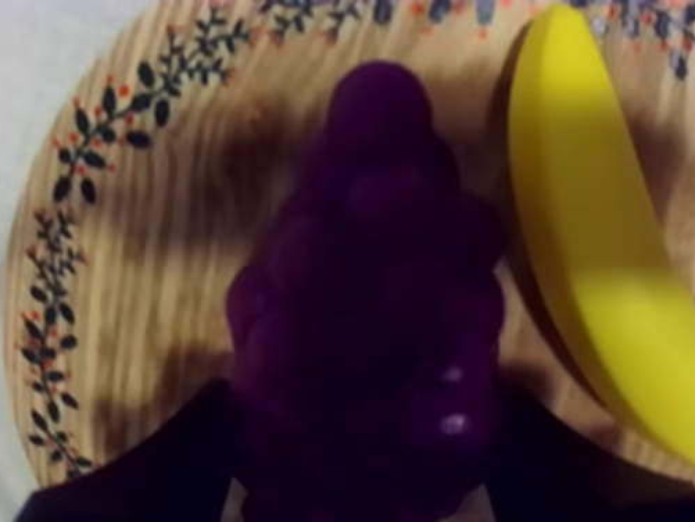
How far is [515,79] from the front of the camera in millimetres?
117

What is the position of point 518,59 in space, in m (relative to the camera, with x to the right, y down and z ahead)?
(0.040, -0.048, 0.116)

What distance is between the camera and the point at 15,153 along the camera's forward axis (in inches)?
6.51

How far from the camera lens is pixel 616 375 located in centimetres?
11.4

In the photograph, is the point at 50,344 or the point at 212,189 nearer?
the point at 212,189

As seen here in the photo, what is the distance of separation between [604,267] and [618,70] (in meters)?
0.054

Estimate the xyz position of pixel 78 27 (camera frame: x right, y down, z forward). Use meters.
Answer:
(-0.090, -0.079, 0.152)

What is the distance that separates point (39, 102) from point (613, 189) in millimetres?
178

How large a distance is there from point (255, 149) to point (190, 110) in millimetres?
23

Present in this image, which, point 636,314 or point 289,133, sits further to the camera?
point 289,133

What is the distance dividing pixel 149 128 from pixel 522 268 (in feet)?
0.373

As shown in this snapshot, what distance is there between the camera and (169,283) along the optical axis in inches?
6.16

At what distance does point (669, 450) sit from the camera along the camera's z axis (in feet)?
0.382

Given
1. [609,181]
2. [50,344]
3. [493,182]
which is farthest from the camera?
[50,344]

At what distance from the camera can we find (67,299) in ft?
0.540

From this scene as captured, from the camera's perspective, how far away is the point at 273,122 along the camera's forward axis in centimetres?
14.0

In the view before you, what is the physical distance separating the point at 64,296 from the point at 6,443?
0.314 ft

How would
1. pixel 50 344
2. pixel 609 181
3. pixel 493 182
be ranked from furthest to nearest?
pixel 50 344, pixel 493 182, pixel 609 181

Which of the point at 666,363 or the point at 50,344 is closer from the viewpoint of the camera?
the point at 666,363

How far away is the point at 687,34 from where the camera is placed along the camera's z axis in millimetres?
114

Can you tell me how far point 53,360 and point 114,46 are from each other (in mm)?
111

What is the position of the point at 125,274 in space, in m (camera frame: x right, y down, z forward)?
(-0.069, 0.004, 0.158)

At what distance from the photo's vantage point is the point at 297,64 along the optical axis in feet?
0.447
